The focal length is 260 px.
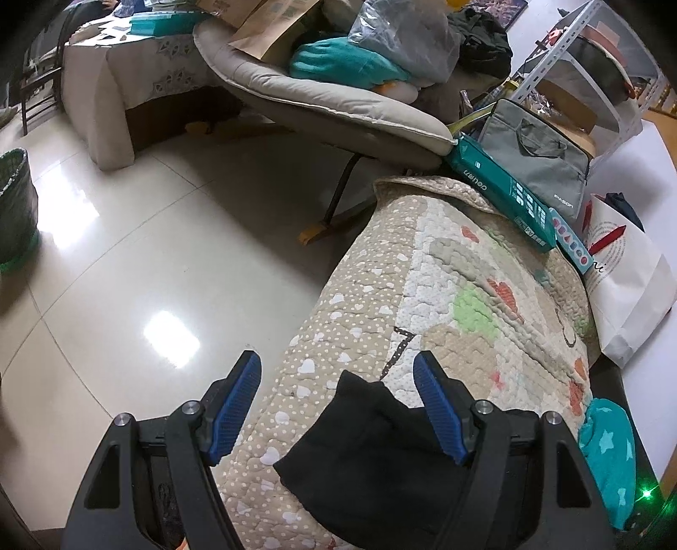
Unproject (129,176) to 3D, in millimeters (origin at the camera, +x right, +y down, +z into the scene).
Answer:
(-667, -348, 580)

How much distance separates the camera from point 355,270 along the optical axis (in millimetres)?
329

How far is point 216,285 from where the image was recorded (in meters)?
0.559

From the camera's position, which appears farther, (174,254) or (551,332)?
(174,254)

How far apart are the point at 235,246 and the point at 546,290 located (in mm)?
812

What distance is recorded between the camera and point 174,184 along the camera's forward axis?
25.37 inches

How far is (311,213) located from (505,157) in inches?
25.38

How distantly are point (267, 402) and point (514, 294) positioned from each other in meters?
0.438

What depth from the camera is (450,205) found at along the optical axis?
46.7 centimetres

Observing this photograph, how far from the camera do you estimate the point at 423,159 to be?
0.452 metres

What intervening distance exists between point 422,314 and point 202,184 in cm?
74.3

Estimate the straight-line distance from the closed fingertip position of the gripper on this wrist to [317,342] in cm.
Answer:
13.1

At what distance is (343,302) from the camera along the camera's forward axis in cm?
29.1

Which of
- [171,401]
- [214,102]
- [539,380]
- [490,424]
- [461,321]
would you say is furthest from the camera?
[214,102]

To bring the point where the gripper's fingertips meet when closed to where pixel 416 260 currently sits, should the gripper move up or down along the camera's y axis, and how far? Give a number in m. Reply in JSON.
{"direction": "up", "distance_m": 0.067}

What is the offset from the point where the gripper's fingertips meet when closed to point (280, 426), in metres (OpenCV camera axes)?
(-0.048, 0.084, 0.063)

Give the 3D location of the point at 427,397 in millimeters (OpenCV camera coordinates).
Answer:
(36, 44, 92)

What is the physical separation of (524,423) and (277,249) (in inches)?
26.57

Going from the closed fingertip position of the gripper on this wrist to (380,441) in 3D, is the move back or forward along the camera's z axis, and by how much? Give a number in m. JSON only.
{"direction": "forward", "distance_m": 0.036}

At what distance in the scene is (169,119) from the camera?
0.645 metres

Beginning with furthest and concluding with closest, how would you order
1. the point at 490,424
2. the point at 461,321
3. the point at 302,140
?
the point at 302,140 > the point at 461,321 > the point at 490,424

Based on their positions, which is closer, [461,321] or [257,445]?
[257,445]

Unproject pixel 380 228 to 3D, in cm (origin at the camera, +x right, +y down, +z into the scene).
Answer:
(6.6, -8.7, 39.0)

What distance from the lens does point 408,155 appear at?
442 mm

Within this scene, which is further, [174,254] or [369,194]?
[369,194]

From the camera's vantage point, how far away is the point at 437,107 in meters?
0.587

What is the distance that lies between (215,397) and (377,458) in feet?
0.465
